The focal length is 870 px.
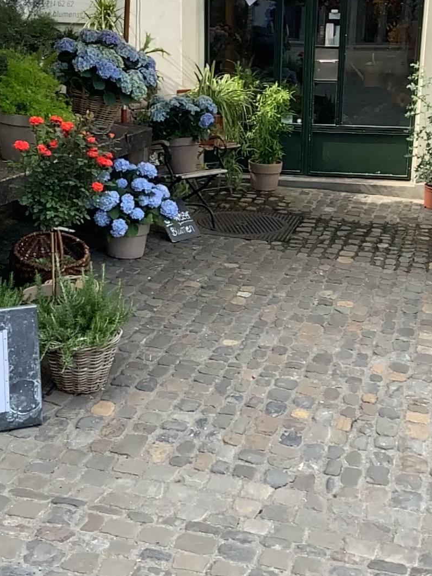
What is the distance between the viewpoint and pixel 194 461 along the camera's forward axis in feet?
10.3

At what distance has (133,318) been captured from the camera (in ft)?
14.5

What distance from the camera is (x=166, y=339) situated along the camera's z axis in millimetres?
4188

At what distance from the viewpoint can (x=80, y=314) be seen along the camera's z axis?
11.8ft

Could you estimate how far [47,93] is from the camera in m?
4.32

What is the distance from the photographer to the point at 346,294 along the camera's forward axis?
4.91m

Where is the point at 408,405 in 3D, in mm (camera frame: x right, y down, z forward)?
(809, 491, 3654)

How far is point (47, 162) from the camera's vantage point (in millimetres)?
3656

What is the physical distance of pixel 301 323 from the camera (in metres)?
4.47

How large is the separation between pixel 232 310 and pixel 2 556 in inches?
89.4

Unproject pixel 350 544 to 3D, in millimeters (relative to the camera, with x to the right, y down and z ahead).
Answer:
(414, 784, 2684)

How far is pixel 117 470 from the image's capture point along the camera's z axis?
3.05 meters

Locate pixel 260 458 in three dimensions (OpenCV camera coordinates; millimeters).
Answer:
(163, 616, 3185)
